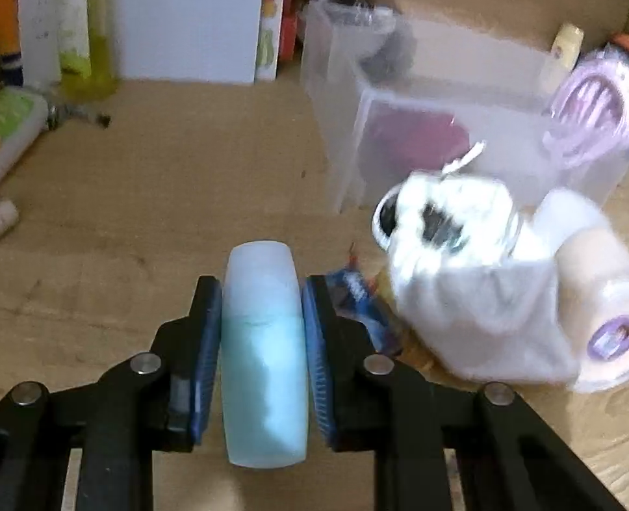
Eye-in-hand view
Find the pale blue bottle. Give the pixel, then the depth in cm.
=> x=262, y=353, 10.1 cm
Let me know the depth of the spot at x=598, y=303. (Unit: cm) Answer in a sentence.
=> The spot at x=598, y=303 is at a depth of 14.0 cm.
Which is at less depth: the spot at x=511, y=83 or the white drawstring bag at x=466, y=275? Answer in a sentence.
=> Depth-wise, of the spot at x=511, y=83 and the white drawstring bag at x=466, y=275, the nearer is the white drawstring bag at x=466, y=275.
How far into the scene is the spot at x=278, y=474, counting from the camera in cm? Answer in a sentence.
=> Seen from the camera, the spot at x=278, y=474 lies at a depth of 13.2 cm.
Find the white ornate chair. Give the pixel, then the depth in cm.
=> The camera can't see the white ornate chair from here.
